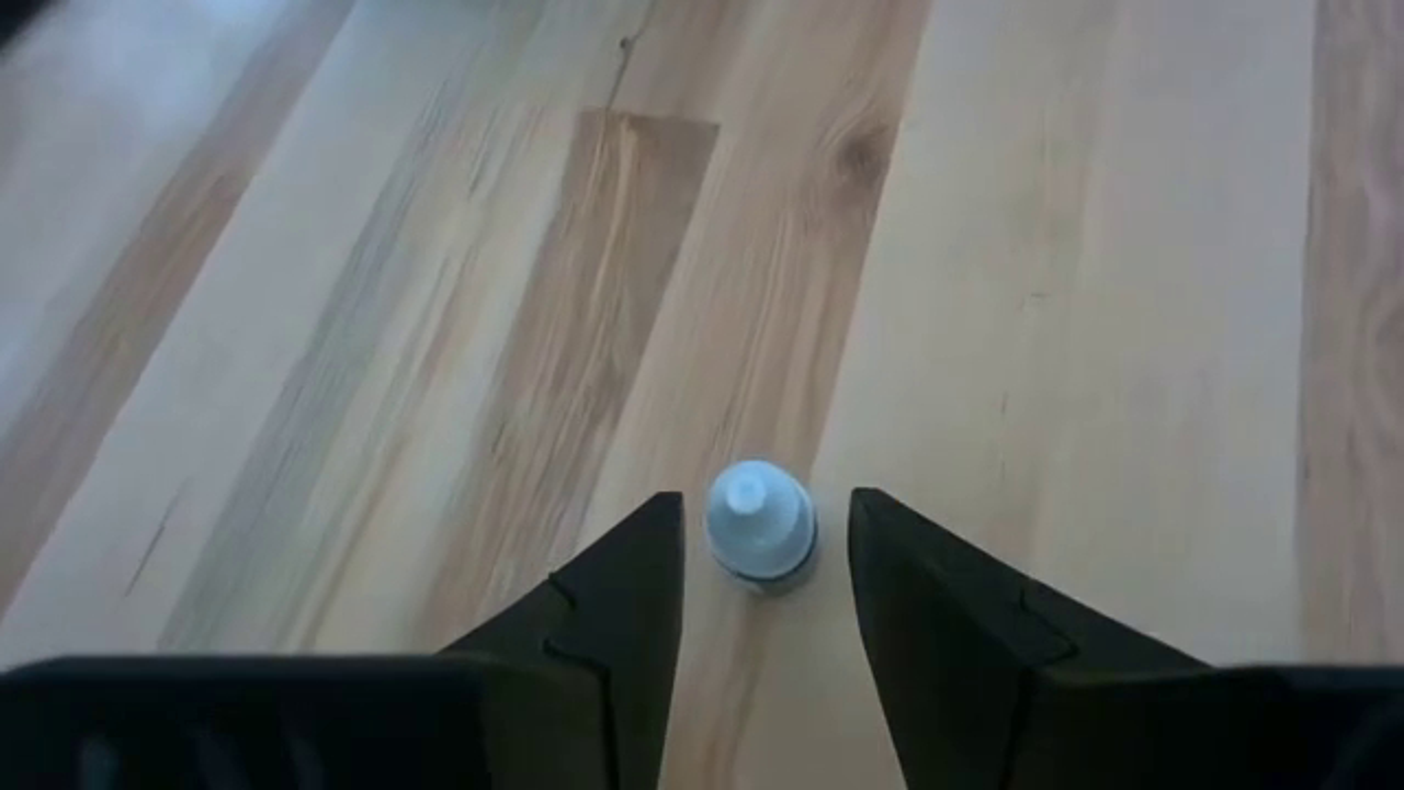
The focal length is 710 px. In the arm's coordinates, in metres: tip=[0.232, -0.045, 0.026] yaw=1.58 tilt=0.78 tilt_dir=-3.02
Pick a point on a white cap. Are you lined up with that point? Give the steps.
White cap: pixel (762, 529)
Going straight down, the gripper lands at: (774, 541)
Error right in the picture ≈ -0.002 m
Error up in the picture ≈ 0.001 m
Picture right, in the arm's axes = (cos(yaw), sin(yaw)) = (cos(1.58), sin(1.58)) = (-0.009, 1.000)
Picture up, in the arm's axes = (-sin(yaw), cos(yaw)) = (-1.000, -0.009)
Move = error right × picture right + error up × picture up = -0.002 × (-0.009, 1.000) + 0.001 × (-1.000, -0.009) = (-0.001, -0.002) m
Goal = tip + move = (0.232, -0.045) + (-0.001, -0.002) = (0.231, -0.047) m
Distance to move = √((-0.001)² + (-0.002)²) = 0.002 m
Lined up (within 0.02 m)? 0.002 < 0.02, so yes
